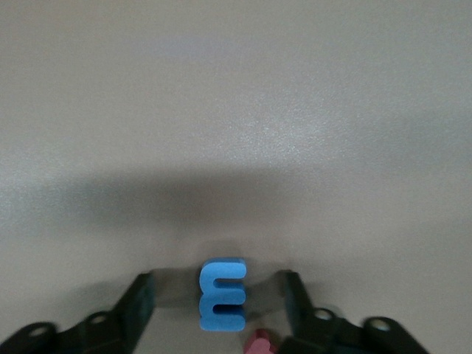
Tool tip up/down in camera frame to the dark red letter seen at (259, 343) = down
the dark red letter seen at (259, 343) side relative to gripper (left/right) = right
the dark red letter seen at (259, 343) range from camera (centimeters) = 14.5
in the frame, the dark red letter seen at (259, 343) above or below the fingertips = below
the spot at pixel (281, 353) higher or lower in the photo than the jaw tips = lower
